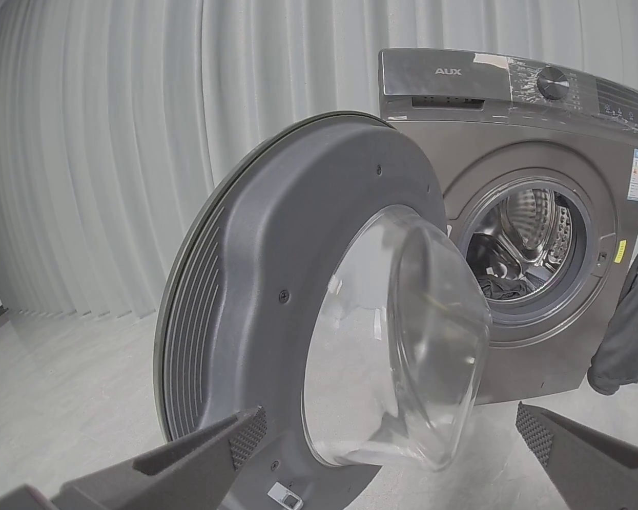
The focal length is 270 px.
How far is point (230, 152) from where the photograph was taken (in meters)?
0.977

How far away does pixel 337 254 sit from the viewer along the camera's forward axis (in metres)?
0.185

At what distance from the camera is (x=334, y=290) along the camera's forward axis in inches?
7.34

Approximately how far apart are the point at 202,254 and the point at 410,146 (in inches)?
8.60

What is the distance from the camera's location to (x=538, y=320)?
457mm

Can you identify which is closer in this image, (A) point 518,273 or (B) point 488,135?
(B) point 488,135

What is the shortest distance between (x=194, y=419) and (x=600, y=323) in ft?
2.642

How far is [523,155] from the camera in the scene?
36.4cm

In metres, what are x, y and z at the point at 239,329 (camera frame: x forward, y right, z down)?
(0.134, -0.041, 0.037)

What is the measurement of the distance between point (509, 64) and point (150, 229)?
4.563ft

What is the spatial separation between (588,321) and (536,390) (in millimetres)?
255

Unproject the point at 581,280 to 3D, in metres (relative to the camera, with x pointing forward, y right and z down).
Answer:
(0.395, 0.564, 0.047)

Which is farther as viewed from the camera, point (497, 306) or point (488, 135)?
point (497, 306)

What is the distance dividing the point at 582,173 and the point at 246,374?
60.4cm

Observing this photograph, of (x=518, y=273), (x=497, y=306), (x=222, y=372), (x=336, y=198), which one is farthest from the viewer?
(x=518, y=273)

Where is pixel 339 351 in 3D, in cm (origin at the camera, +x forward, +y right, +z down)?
(18.0, 1.3, 6.8)

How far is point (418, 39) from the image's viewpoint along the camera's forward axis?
0.696 meters

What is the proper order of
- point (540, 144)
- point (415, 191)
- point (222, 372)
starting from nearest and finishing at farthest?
1. point (222, 372)
2. point (415, 191)
3. point (540, 144)

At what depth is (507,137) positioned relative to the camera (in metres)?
0.353

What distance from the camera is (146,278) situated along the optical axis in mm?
1295

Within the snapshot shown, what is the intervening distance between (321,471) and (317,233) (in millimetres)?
205

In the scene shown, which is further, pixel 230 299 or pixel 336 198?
pixel 336 198

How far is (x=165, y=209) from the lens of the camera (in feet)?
3.690
